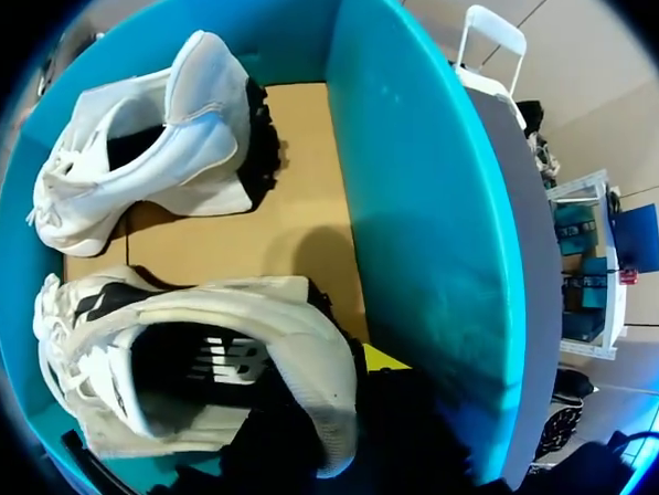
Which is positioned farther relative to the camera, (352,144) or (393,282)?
(352,144)

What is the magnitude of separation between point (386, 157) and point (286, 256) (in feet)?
0.340

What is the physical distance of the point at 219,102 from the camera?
0.082m

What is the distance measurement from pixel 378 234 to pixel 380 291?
35mm

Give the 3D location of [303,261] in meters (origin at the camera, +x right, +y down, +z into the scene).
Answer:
(-0.020, 0.010, 0.173)

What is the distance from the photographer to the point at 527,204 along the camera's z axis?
0.220m

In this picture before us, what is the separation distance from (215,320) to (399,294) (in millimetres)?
85

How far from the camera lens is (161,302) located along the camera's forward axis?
0.072 meters

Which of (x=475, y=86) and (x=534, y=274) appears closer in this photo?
(x=534, y=274)

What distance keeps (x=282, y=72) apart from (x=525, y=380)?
0.459 m

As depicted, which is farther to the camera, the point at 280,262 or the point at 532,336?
the point at 532,336

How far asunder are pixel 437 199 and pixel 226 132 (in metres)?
0.102

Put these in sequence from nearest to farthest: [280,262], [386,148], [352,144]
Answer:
[386,148] → [352,144] → [280,262]

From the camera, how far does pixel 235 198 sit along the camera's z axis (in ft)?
0.502

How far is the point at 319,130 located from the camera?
0.188 meters

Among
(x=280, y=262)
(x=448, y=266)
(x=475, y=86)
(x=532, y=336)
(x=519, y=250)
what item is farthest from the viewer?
(x=475, y=86)

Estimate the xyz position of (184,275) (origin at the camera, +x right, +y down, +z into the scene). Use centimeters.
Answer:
(-11.7, 2.1, 16.0)

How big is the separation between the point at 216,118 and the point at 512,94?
47.6 centimetres

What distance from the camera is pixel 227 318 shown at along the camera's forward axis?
72 millimetres

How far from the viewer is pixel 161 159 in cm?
8.5

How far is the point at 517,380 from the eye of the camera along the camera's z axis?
42 millimetres

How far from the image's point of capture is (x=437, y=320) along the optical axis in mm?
79

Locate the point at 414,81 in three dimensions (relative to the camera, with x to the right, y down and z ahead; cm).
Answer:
(2.9, -6.1, 6.5)
